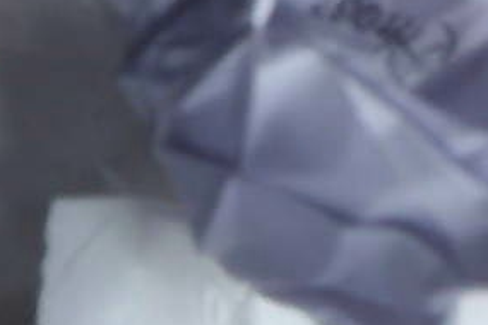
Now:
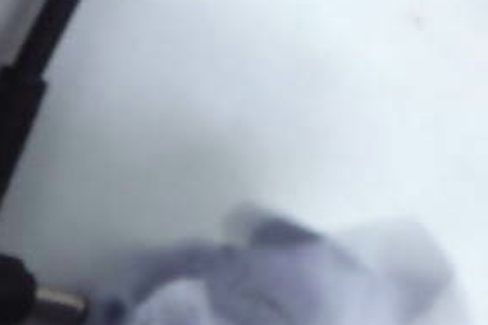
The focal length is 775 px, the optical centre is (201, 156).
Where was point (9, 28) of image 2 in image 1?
out of view
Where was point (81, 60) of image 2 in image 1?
out of view
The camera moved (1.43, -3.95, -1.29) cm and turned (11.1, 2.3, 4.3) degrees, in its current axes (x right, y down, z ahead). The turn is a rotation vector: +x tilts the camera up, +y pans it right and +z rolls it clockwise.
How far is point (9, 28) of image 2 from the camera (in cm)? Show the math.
Match in image 1: out of view, so can't triangulate
Depth ≈ 10.8 cm
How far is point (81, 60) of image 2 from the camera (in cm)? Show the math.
Match in image 1: out of view, so can't triangulate
Depth ≈ 10.9 cm
